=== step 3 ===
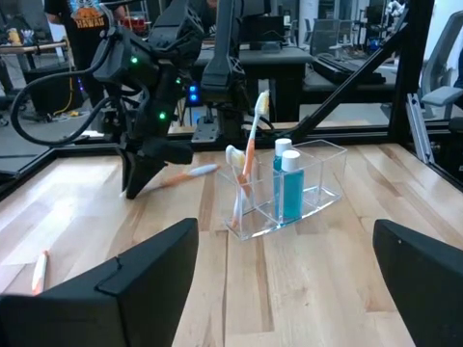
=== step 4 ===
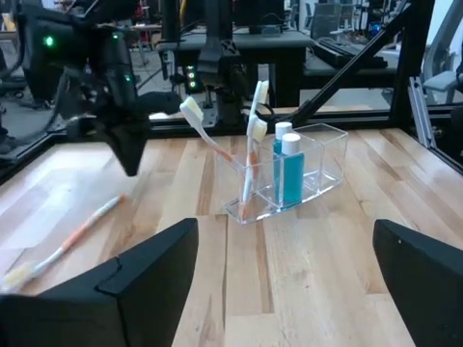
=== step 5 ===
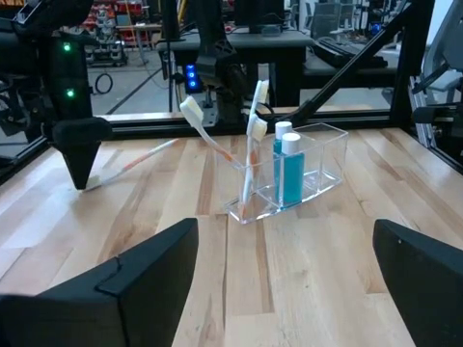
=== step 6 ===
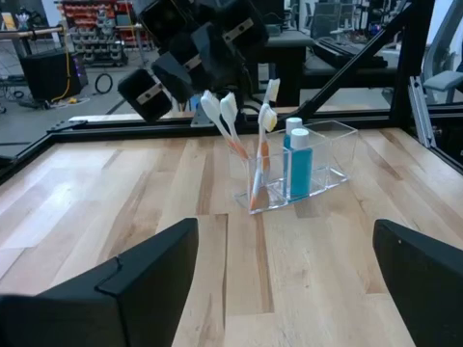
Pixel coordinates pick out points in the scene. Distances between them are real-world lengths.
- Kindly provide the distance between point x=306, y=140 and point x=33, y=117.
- 404.8 centimeters
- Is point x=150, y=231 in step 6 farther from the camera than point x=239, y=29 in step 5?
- no
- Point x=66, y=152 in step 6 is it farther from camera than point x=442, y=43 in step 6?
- no
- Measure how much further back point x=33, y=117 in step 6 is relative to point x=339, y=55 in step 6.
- 277.8 centimeters
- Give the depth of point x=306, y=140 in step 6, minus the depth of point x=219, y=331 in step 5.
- 12.6 centimeters
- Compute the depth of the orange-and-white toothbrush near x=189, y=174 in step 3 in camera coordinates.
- 56.3 centimeters
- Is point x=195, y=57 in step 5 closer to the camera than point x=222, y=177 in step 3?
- no
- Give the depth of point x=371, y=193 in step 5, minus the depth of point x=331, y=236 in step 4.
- 7.1 centimeters
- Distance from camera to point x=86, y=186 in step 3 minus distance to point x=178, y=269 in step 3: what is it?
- 45.3 centimeters
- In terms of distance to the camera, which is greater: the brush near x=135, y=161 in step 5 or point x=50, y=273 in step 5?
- the brush near x=135, y=161 in step 5
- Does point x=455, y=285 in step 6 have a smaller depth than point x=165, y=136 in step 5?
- yes
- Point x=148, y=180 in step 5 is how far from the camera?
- 49.9 centimeters
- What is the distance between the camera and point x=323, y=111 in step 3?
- 62.1 centimeters
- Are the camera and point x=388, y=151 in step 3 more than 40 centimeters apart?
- yes
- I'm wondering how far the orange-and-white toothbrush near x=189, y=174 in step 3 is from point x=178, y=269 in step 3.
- 47.8 centimeters
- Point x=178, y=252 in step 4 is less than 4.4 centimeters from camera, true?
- no
